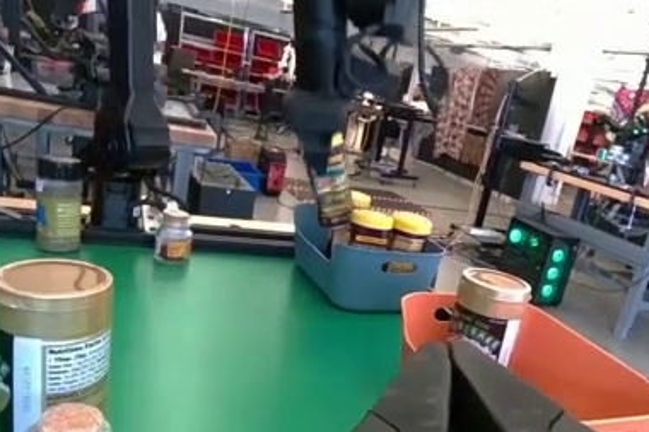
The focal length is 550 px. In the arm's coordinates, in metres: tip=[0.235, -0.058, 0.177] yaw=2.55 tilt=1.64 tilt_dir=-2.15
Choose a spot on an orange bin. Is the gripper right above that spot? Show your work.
Orange bin: at (600, 390)
Spot straight below the gripper: below the image
Offset right in the image ≈ 0.195 m
Offset up in the image ≈ 0.305 m
Image right, in the arm's axes = (cos(yaw), sin(yaw)) = (cos(2.55), sin(2.55)) = (-0.830, 0.558)
Image up, in the arm's axes = (-sin(yaw), cos(yaw)) = (-0.558, -0.830)
Move = offset right * image right + offset up * image up = 0.195 * (-0.830, 0.558) + 0.305 * (-0.558, -0.830) = (-0.332, -0.144) m
Target = tip + move = (0.235, -0.058) + (-0.332, -0.144) = (-0.097, -0.202) m
Distance to move = sqrt((-0.332)^2 + (-0.144)^2) = 0.362 m
Lined up (within 0.02 m)? 0.362 >= 0.02, so no
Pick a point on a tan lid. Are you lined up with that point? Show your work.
Tan lid: at (53, 286)
Spot straight below the gripper: below the image
Offset right in the image ≈ -0.183 m
Offset up in the image ≈ 0.196 m
Image right, in the arm's axes = (cos(yaw), sin(yaw)) = (cos(2.55), sin(2.55)) = (-0.830, 0.558)
Image up, in the arm's axes = (-sin(yaw), cos(yaw)) = (-0.558, -0.830)
Move = offset right * image right + offset up * image up = -0.183 * (-0.830, 0.558) + 0.196 * (-0.558, -0.830) = (0.043, -0.265) m
Target = tip + move = (0.235, -0.058) + (0.043, -0.265) = (0.278, -0.323) m
Distance to move = sqrt(0.043^2 + (-0.265)^2) = 0.268 m
Lined up (within 0.02 m)? 0.268 >= 0.02, so no
